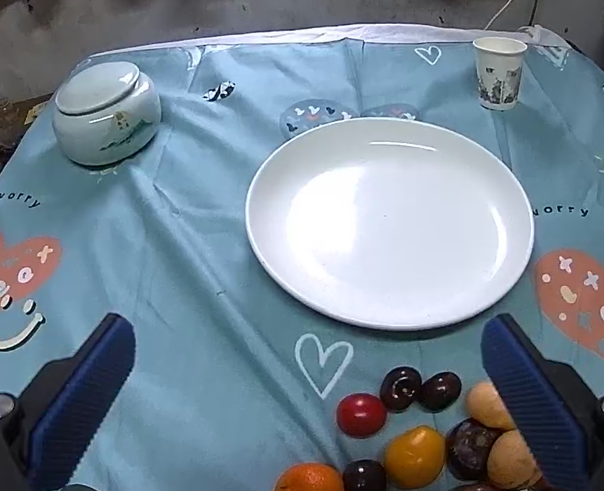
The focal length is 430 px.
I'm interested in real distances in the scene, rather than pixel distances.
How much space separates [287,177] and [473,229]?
18.2 centimetres

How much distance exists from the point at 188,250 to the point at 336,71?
1.112ft

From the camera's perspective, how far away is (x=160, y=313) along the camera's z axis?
1.103ft

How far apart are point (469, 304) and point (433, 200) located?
4.99 inches

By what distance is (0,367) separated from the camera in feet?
0.96

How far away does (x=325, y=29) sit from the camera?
2.107 ft

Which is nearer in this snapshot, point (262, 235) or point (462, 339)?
point (462, 339)

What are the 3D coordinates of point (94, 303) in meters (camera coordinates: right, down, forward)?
(-0.178, 0.054, 0.341)

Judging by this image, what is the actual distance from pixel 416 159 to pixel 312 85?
19.2 centimetres

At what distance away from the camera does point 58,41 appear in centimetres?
101.5

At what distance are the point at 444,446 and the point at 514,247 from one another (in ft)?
0.59

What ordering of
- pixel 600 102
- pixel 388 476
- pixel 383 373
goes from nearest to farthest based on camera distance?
pixel 388 476
pixel 383 373
pixel 600 102

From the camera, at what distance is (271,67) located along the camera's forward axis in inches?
22.56

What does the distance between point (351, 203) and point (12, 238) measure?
1.164ft

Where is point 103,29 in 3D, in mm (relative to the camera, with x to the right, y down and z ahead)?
(-568, -594, 1012)

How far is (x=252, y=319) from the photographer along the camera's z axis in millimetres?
329

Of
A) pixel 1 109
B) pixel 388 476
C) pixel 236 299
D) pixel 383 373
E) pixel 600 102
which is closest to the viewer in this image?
pixel 388 476

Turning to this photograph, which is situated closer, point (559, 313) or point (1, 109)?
point (559, 313)

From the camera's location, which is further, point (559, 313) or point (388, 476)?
point (559, 313)

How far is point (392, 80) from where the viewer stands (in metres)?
0.54

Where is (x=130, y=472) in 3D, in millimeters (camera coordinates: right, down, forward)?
(-117, 160, 252)

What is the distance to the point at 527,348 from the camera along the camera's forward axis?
0.09m

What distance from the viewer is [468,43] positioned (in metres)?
0.59
